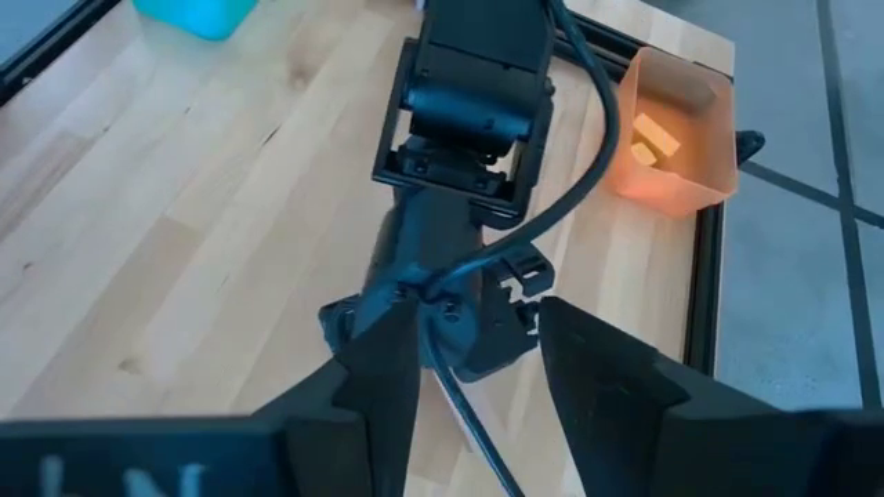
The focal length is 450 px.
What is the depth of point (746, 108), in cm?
188.0
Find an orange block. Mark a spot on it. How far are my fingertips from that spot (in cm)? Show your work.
Where the fingertips would meet: at (485, 323), depth ≈ 10.9 cm
Orange block: at (658, 138), depth ≈ 53.1 cm
Ahead = object depth - fingertip depth = 53.1 - 10.9 = 42.2 cm
Right of the fingertips ≈ 24.8 cm
Down from the fingertips ≈ -15.0 cm
Straight-line distance = √(ahead² + right² + down²) = √(42.2² + 24.8² + (-15.0)²) = 51.2 cm
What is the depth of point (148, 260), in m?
0.39
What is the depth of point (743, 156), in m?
0.57
